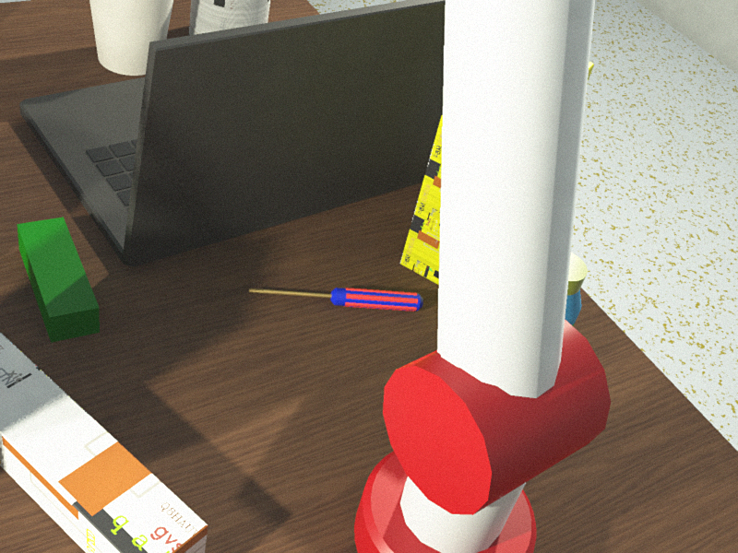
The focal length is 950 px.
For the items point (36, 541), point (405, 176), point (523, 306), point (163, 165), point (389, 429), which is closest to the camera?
point (523, 306)

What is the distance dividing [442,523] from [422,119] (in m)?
0.35

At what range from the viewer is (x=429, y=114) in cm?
74.2

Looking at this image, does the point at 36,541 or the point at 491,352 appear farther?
the point at 36,541

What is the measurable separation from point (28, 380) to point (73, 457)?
0.06 meters

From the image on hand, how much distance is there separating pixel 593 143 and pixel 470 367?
2160 millimetres

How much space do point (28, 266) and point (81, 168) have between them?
0.12 metres

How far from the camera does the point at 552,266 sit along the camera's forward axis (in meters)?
0.41

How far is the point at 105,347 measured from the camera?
2.048 ft

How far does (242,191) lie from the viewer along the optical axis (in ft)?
2.24

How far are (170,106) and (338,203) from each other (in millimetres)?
223

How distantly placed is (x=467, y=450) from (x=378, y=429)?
18.5 cm

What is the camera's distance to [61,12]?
3.008 ft

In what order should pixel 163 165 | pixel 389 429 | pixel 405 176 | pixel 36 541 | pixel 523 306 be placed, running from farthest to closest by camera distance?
pixel 405 176 > pixel 163 165 > pixel 36 541 > pixel 389 429 > pixel 523 306

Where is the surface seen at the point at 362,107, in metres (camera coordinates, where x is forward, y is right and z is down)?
(0.684, -0.005, -0.121)

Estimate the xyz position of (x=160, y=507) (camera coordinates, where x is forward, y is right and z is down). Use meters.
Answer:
(0.506, -0.110, 0.123)

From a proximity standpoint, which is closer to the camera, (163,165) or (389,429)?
(389,429)

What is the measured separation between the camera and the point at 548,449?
453mm

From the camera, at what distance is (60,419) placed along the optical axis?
53.5 centimetres

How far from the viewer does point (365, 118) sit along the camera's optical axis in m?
0.70

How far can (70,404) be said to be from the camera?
544 millimetres

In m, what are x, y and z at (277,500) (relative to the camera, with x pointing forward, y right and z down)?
(0.564, -0.054, 0.132)
